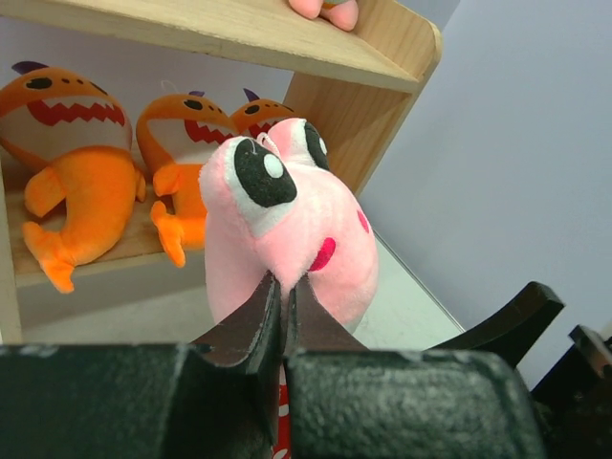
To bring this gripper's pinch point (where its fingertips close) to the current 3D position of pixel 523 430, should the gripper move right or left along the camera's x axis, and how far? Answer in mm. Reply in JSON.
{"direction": "right", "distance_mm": 22}

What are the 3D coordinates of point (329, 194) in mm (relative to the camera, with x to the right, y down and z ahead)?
(11, -17, 159)

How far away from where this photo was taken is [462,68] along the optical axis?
0.794 metres

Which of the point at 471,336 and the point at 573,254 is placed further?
the point at 573,254

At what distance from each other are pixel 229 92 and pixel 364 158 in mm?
271

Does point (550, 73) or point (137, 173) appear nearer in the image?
point (137, 173)

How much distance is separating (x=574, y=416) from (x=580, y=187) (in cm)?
64.9

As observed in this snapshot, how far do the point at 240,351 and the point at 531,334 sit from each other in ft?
0.599

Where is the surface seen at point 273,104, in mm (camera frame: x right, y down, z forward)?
(-42, -173, 503)

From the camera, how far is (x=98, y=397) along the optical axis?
3.0 cm

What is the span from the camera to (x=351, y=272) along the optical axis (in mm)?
163

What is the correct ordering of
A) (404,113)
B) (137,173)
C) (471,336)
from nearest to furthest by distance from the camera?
(471,336) → (137,173) → (404,113)

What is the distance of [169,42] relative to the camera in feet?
0.780

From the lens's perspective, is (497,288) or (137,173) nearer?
(137,173)

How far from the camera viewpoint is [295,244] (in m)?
0.136

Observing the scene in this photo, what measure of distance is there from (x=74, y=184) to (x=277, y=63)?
0.204 meters

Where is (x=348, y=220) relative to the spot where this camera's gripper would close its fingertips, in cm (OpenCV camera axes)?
(2.4, -2.3, 1.5)

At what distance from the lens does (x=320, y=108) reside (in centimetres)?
52.5

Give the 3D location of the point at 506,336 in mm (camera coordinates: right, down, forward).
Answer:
(107, 54, 197)

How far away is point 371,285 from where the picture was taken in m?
0.173

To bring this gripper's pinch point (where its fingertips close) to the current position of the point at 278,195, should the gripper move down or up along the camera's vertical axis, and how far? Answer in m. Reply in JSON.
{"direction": "up", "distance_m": 0.031}

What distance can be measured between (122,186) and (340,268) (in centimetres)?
26.7

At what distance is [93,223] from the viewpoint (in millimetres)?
319

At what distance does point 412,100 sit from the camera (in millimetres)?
427

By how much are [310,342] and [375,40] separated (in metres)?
0.454

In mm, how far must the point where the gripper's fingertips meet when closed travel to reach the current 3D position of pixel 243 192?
41

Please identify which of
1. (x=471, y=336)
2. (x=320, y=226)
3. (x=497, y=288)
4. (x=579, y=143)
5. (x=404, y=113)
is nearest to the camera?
(x=320, y=226)
